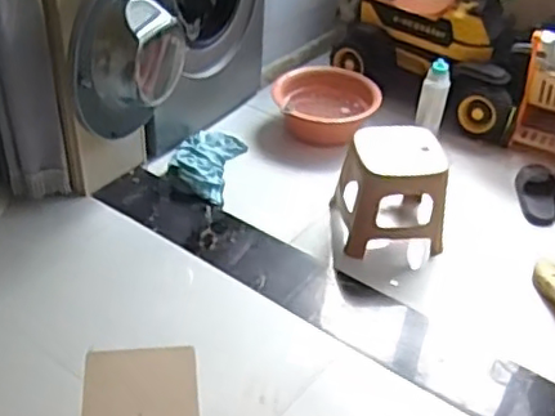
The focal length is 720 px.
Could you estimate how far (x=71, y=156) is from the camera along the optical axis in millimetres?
2032

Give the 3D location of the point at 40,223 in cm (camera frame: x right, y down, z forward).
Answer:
(-66.3, 4.4, 198.6)

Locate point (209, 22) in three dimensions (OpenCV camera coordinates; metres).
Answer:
(-0.220, -0.583, 2.349)

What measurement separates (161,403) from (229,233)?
0.790 meters

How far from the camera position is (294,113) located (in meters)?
2.356

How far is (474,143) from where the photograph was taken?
2463mm

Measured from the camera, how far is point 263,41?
2.573 metres

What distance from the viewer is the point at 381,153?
2000mm

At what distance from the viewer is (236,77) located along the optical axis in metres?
2.547

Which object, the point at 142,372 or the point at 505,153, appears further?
the point at 505,153

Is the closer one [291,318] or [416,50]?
[291,318]

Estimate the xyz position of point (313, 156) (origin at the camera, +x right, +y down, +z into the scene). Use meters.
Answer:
(0.111, -0.159, 2.316)

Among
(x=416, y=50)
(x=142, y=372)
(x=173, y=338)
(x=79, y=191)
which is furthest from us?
(x=416, y=50)

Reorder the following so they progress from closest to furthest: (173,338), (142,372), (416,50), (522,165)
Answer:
(142,372) → (173,338) → (522,165) → (416,50)

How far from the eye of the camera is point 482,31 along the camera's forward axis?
97.71 inches

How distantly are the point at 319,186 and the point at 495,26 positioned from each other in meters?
0.806

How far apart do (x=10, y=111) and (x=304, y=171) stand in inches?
34.66

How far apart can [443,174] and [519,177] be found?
16.40 inches

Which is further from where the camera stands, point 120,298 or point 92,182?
point 92,182

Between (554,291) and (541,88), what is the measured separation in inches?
29.57

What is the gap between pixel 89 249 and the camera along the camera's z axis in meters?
1.895

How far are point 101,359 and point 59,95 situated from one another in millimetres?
876

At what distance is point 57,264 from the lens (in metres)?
1.829
